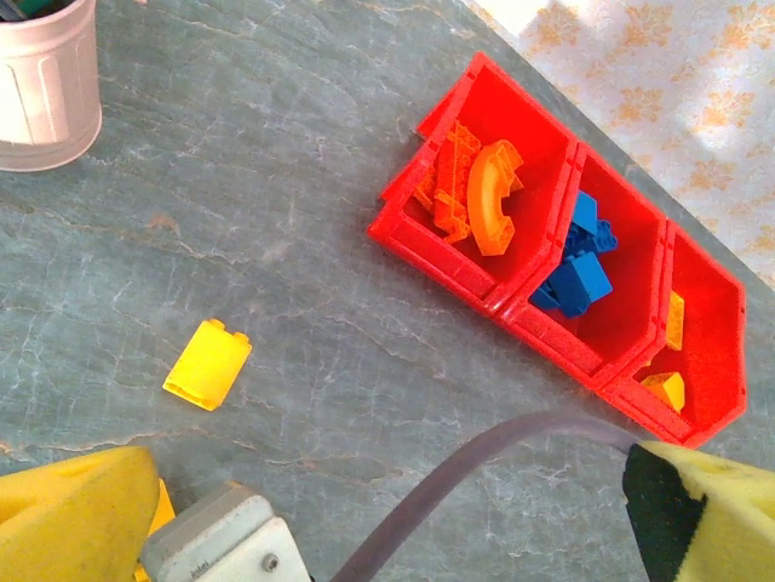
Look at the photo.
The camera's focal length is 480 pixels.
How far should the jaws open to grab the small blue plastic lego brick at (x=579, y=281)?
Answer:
4.4 cm
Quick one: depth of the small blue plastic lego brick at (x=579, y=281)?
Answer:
39.6 cm
